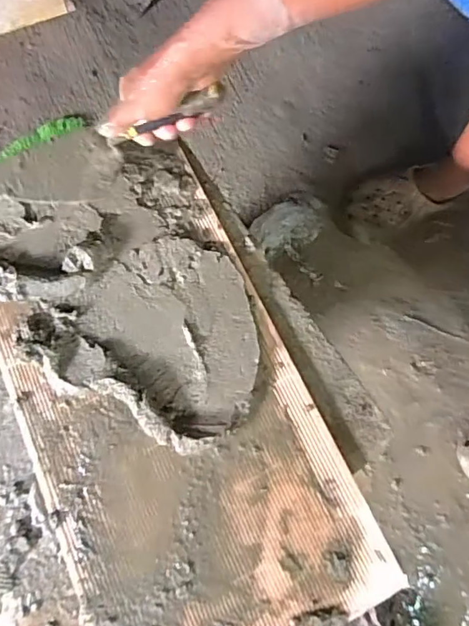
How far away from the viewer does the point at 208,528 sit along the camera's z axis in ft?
1.794

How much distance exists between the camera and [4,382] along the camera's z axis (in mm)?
562

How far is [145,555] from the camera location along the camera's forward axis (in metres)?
0.541

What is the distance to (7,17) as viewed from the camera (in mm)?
975

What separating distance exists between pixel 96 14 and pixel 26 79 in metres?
0.225

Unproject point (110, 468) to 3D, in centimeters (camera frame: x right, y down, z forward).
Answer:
(-13.4, 15.7, 55.1)

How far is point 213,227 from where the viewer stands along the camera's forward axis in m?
0.593

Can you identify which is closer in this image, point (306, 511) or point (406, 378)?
point (306, 511)

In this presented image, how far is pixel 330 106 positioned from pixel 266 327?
0.665m

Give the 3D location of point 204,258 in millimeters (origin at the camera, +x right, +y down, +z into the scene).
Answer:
(-37, -71, 577)

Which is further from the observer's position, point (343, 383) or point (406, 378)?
point (406, 378)

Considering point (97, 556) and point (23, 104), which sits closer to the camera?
point (97, 556)

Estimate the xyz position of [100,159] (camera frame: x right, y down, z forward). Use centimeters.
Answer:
(-15.3, -17.8, 52.2)

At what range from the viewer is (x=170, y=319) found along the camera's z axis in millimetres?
572

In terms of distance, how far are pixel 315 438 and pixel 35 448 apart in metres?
0.304

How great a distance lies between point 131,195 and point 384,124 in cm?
69.2

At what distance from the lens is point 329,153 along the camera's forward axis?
39.29 inches

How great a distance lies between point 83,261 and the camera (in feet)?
1.840

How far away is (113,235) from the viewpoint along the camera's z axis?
1.903 feet

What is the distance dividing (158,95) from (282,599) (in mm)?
506

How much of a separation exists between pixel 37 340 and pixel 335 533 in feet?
1.228
